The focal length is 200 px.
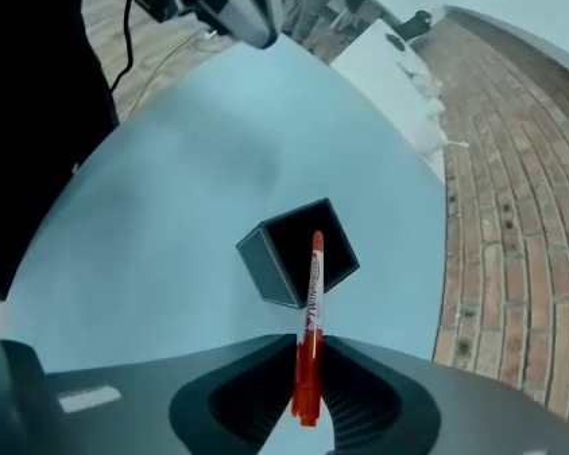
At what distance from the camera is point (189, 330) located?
0.716 ft

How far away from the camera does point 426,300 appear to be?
0.41 metres

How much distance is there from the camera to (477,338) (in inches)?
11.85

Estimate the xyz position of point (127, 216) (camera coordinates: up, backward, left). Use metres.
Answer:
(0.015, -0.223, 0.192)

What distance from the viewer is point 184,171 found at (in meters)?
0.27

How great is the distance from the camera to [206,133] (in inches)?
11.60

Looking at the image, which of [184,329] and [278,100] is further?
[278,100]

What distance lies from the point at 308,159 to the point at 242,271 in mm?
230

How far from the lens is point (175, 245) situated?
0.786 feet

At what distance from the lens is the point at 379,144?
0.48 metres

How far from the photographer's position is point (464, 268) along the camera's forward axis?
421 mm

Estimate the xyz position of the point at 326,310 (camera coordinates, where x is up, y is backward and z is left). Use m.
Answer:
(-0.130, -0.300, -0.065)

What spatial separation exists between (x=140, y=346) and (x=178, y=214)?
16.3cm

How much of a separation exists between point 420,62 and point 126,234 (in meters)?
1.91

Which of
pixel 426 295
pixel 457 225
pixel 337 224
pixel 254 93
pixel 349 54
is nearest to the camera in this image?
pixel 337 224

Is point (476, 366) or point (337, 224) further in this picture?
point (476, 366)

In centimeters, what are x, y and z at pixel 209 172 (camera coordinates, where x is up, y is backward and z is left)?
(7.7, -28.1, 10.6)

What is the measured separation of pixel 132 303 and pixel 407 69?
132.0 centimetres

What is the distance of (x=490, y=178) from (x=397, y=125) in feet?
1.16

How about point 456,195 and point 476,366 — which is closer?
point 476,366

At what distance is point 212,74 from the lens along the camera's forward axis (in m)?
0.33

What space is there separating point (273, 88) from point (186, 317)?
0.43 meters

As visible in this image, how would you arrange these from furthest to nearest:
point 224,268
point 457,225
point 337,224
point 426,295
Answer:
point 457,225
point 426,295
point 224,268
point 337,224
